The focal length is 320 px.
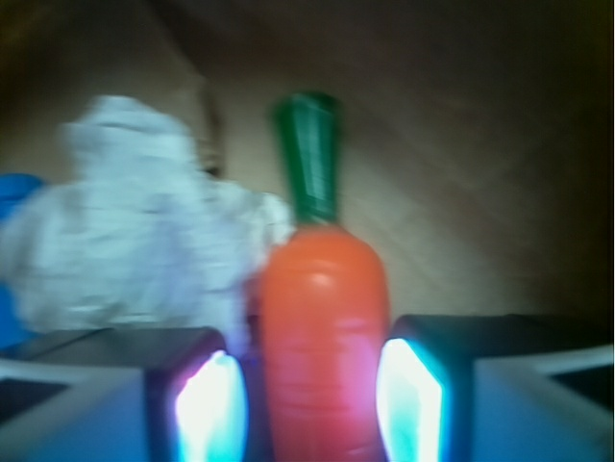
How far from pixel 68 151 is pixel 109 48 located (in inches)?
1.61

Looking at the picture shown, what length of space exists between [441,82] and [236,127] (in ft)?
0.200

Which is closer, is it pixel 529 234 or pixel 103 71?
pixel 529 234

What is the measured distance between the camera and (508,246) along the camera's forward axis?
8.1 cm

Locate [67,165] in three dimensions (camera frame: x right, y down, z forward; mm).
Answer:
(-75, -24, 101)

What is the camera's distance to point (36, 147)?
10.4 cm

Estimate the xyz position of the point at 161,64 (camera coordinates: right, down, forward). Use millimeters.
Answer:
(-44, -58, 104)

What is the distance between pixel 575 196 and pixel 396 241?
0.166 ft

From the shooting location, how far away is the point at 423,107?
8.6 centimetres

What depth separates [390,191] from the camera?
0.293 feet

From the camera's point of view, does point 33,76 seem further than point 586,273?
Yes

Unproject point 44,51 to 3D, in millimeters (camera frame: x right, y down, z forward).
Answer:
(-97, -72, 112)

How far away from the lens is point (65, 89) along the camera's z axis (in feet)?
0.351

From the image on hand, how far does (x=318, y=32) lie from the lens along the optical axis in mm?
93

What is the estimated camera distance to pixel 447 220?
8.5cm

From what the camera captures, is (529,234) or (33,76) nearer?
(529,234)

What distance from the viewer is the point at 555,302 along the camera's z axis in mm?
80

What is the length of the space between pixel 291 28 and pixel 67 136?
0.083 meters

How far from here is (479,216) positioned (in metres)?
0.082

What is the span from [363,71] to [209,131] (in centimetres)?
4.9
